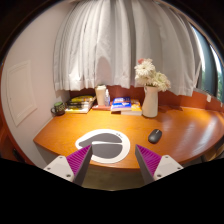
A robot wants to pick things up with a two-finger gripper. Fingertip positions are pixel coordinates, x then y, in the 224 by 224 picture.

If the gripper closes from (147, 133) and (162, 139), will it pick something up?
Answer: Yes

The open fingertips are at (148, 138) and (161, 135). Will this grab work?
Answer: No

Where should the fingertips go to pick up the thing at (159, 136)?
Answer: [[149, 133], [161, 140]]

